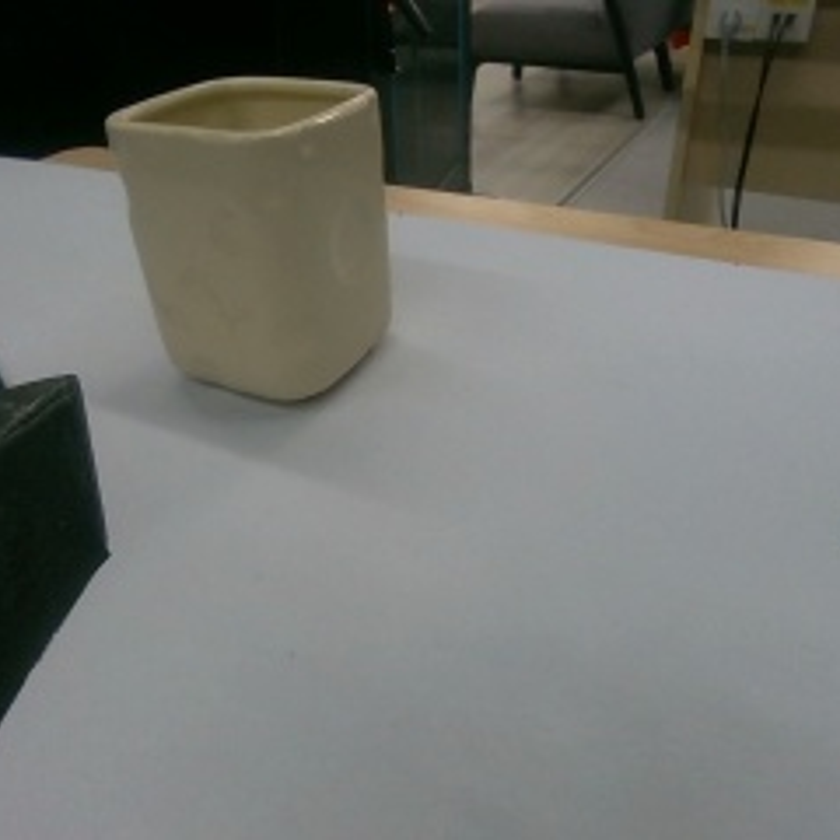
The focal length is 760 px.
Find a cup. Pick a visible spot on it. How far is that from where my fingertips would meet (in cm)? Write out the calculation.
Where the fingertips would meet: at (482, 463), depth: about 11.2 cm
Cup: at (250, 148), depth: about 24.5 cm
Forward = object depth - fingertip depth = 24.5 - 11.2 = 13.3 cm
Right of the fingertips: about -6.4 cm
Down from the fingertips: about -9.4 cm
Straight-line distance = sqrt(forward^2 + right^2 + down^2) = sqrt(13.3^2 + (-6.4)^2 + (-9.4)^2) = 17.5 cm
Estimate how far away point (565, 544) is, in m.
0.241
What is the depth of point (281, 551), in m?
0.244
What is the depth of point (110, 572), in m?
0.240
